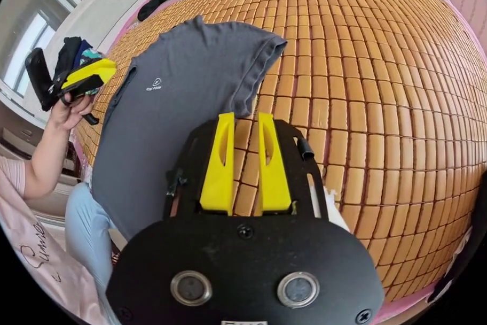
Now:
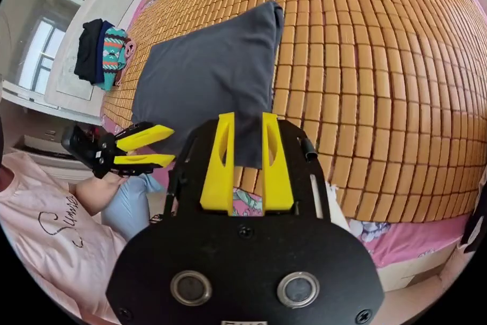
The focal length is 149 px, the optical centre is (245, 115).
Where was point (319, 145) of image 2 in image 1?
hidden
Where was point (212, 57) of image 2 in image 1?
[167, 116]
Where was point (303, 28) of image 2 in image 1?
[269, 98]
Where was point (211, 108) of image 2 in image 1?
[160, 179]
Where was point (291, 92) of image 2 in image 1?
[242, 185]
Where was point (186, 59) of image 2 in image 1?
[145, 108]
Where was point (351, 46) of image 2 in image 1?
[324, 131]
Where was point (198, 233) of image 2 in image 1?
on the gripper
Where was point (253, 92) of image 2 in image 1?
hidden
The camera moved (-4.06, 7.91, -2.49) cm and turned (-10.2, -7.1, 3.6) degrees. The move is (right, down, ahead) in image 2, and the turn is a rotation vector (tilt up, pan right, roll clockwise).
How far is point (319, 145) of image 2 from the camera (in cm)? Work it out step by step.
Match in image 1: hidden, so can't triangulate
Depth ≈ 16.3 cm
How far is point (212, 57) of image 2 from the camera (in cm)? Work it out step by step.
Match in image 1: (167, 116)
Lens distortion: too large to triangulate
Depth ≈ 27.6 cm
